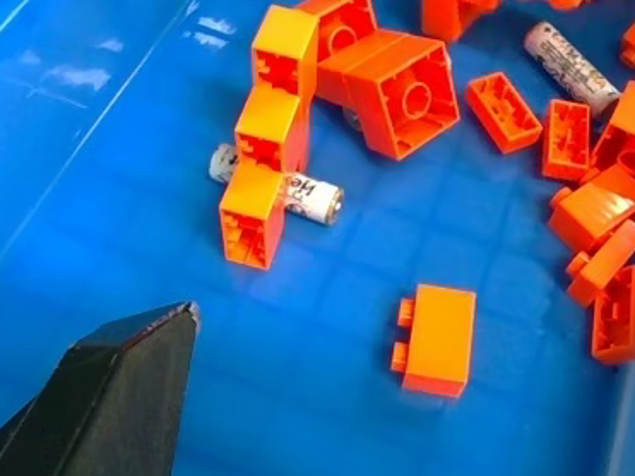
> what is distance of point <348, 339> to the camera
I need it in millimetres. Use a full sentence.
The range from the camera to point <348, 339> is 212 mm.
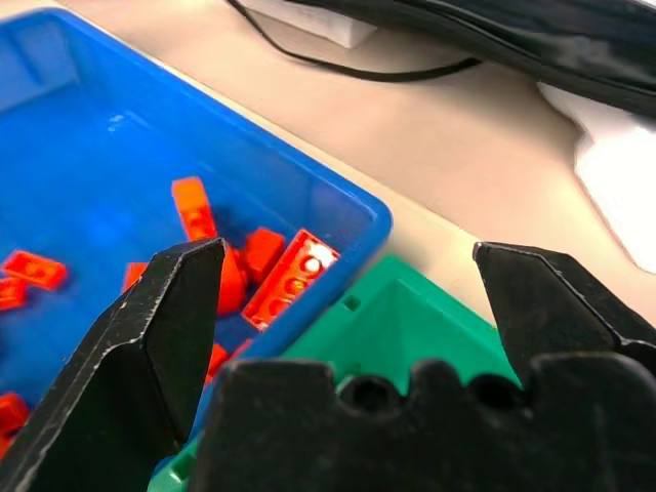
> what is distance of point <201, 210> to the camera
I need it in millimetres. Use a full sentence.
The range from the camera to point <201, 210> is 241 mm.
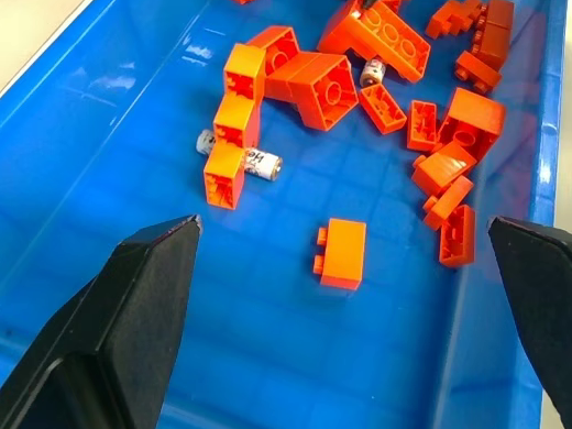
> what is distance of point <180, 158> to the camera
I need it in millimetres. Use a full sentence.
The range from the camera to point <180, 158> is 239 mm.
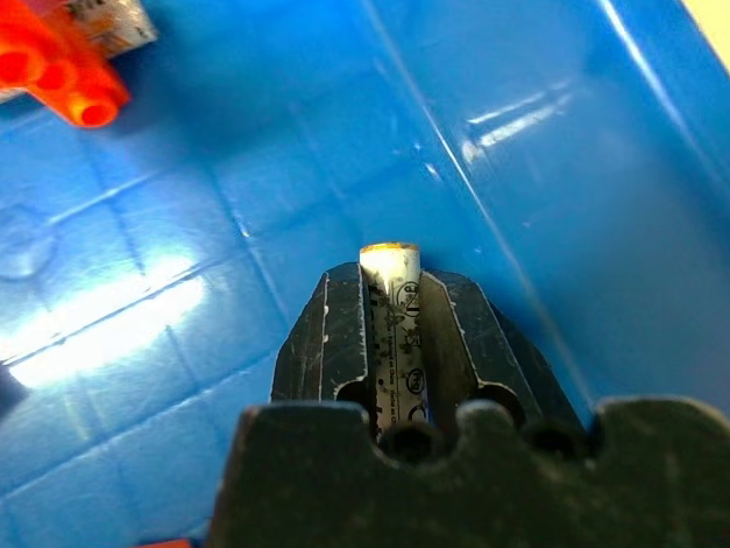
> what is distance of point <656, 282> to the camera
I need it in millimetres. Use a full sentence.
The range from the camera to point <656, 282> is 114 mm.
